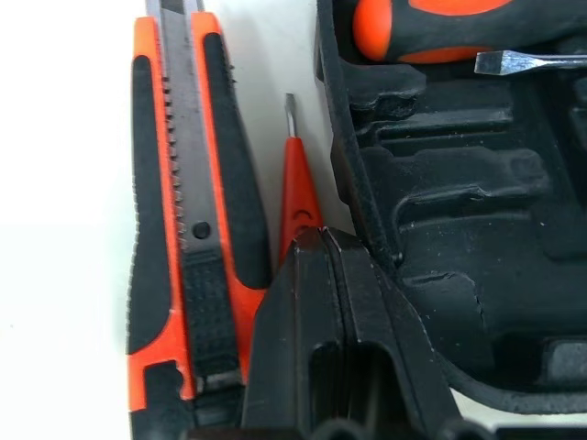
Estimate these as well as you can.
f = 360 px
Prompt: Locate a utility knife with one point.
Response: (179, 212)

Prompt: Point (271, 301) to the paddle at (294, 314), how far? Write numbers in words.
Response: not in the image

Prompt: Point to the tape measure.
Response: not in the image

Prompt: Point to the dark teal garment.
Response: not in view

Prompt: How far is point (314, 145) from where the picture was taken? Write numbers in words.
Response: twelve centimetres

